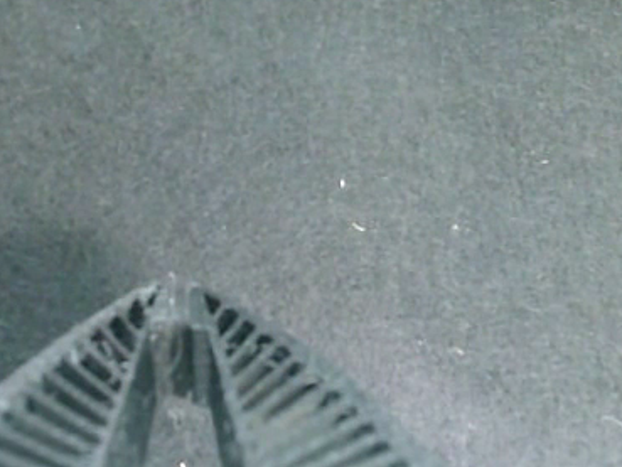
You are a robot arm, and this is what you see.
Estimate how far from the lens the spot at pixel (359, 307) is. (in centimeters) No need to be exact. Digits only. 16
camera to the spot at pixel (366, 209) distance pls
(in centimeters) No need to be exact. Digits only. 17
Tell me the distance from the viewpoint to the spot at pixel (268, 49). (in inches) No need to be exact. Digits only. 7
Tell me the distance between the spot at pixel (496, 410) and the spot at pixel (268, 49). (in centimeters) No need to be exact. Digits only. 9
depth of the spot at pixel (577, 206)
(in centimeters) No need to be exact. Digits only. 18
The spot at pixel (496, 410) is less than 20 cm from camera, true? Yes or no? Yes.
